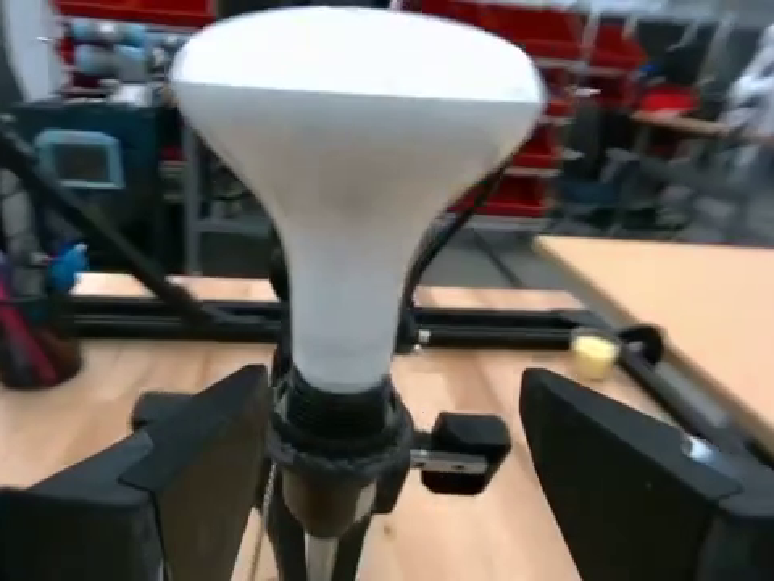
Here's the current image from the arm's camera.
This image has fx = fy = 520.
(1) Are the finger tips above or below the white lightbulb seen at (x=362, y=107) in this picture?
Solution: Below
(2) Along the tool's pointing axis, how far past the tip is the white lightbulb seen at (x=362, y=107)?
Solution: 17mm
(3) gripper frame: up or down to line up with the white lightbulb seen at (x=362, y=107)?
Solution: Up
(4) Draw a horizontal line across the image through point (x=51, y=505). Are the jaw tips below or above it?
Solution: Above
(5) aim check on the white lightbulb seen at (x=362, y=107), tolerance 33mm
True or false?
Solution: False
